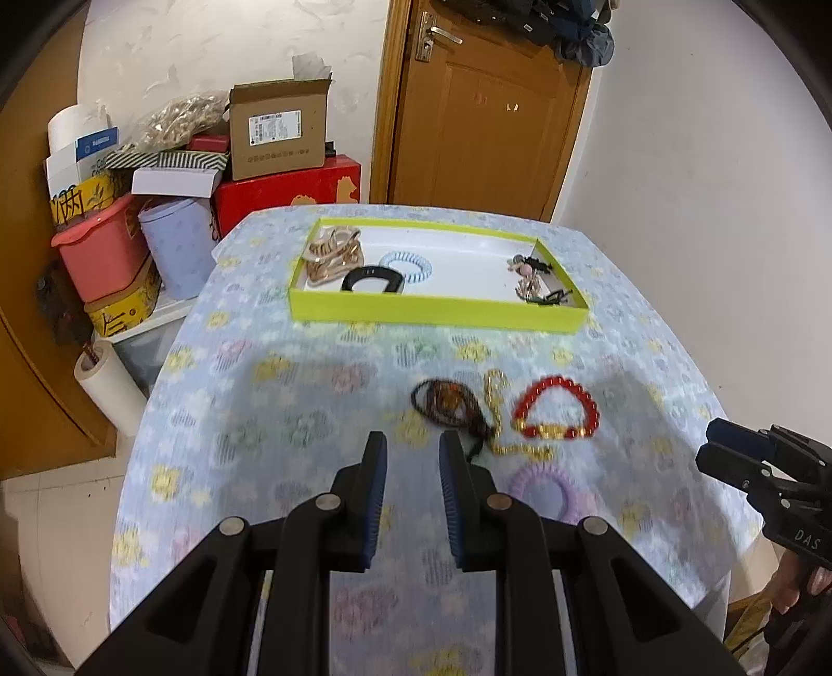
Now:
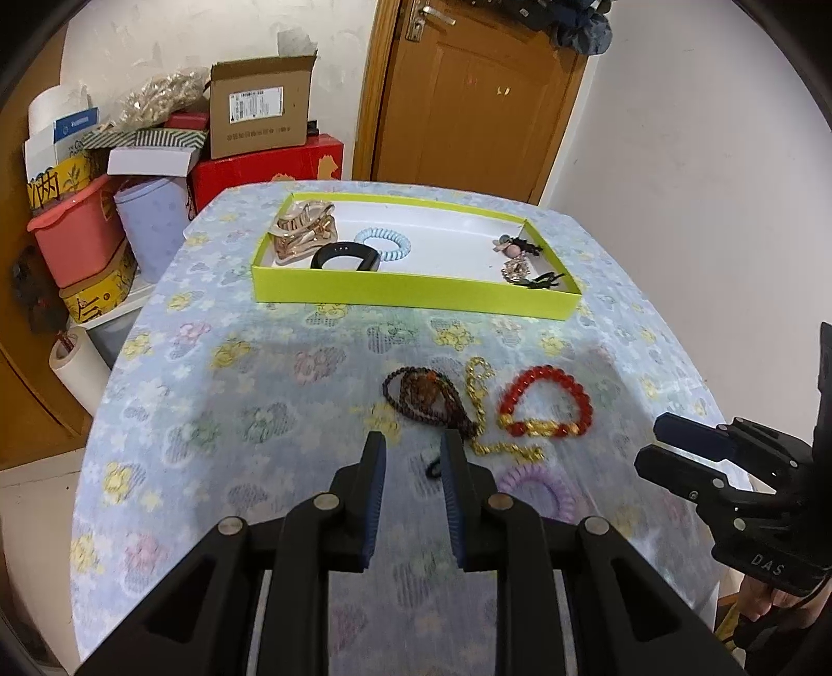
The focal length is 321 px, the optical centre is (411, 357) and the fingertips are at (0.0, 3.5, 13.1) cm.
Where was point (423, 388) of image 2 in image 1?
[447, 397]
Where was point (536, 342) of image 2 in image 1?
[547, 355]
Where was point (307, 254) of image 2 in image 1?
[337, 277]
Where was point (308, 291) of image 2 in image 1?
[340, 311]
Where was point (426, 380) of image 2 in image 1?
[449, 390]
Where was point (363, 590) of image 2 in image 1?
[395, 573]
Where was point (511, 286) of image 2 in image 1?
[524, 304]
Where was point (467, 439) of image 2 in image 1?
[486, 441]
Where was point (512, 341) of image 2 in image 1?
[526, 354]
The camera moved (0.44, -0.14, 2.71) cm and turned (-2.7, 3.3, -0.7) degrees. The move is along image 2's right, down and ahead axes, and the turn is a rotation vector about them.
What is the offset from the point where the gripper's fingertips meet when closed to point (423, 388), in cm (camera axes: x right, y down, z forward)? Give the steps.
Match in image 1: (447, 397)
Lens distortion: small
Without the rotation = (447, 397) rotated by (2.7, -3.3, 0.7) degrees = (428, 382)
Disparity in y = 382 - 388 = -6 px, too small to triangulate
Depth by eye ≈ 19.6 cm
Right of the camera = (x - centre x) * depth / focal length = (423 - 411) * 19.6 / 321 = 0.7 cm
Down from the camera = (y - centre y) * depth / focal length = (388 - 357) * 19.6 / 321 = 1.9 cm
From the fingertips = (right, down, depth) - fingertips = (0.7, 1.9, 19.6) - (0.0, 3.5, 13.1) = (0.7, -1.6, 6.5) cm
Between the fingers? no
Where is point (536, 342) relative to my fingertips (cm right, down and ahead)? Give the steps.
Match in image 1: (547, 355)
Lens distortion: too large to triangulate
Depth by eye ≈ 25.2 cm
Right of the camera ≈ 10.4 cm
Down from the camera ≈ -1.2 cm
From the fingertips = (right, down, depth) - fingertips = (10.4, -1.2, 25.2) - (0.0, 3.5, 13.1) = (10.4, -4.7, 12.1) cm
Between the fingers? no
